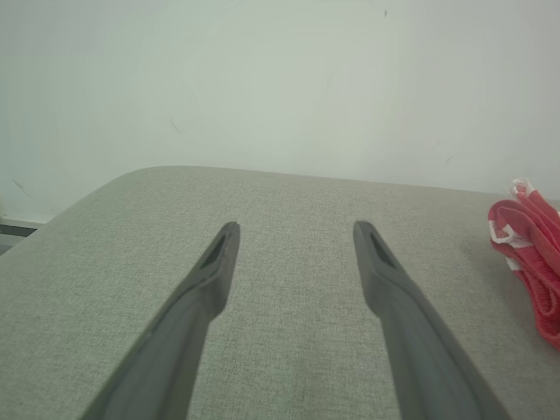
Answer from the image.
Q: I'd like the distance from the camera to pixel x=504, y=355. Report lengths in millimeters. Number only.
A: 188
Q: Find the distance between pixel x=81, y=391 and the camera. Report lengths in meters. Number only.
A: 0.172
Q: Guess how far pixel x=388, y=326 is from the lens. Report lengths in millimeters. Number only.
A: 75
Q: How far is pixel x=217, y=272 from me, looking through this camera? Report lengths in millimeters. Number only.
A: 83
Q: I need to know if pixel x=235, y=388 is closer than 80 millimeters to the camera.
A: No.
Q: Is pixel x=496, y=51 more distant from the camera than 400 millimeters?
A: Yes.
